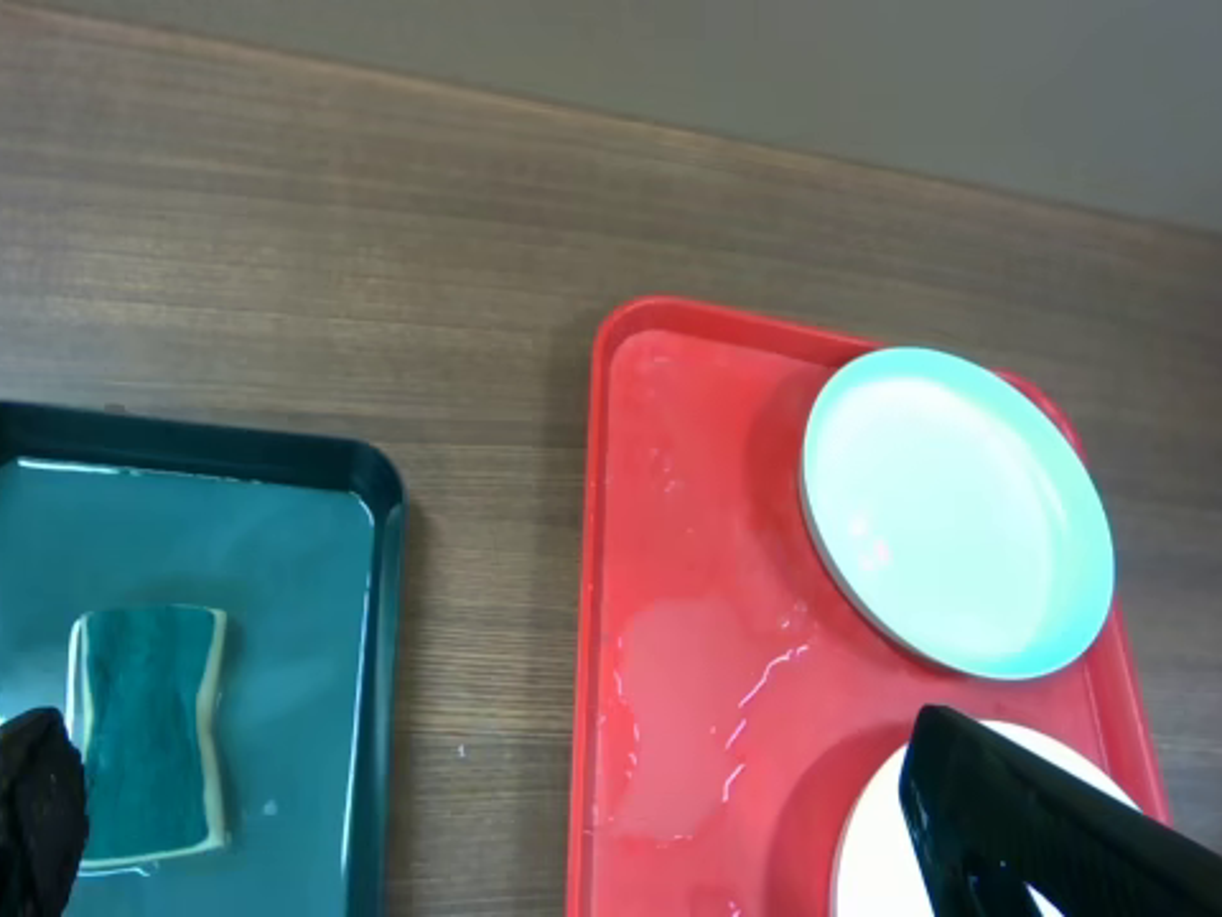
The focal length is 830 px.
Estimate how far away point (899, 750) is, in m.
0.39
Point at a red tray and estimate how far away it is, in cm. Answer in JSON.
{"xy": [749, 691], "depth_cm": 38.4}
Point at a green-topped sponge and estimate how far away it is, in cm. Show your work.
Position in the image: (143, 650)
Endpoints: (146, 607), (146, 862)
Size in pixels = 862 - 607 = 255 px
Physical size ≈ 8.9 cm
Distance = focal length × physical size / size in pixels = 830 × 8.9 / 255 = 29.0 cm
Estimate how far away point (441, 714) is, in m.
0.35
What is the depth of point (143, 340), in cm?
39.0
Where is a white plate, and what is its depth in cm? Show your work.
Position in the image: (958, 523)
Endpoints: (826, 386), (1085, 645)
Size in pixels = √((1085 - 826)² + (645 - 386)²) = 366 px
Physical size ≈ 18.3 cm
Distance = focal length × physical size / size in pixels = 830 × 18.3 / 366 = 41.5 cm
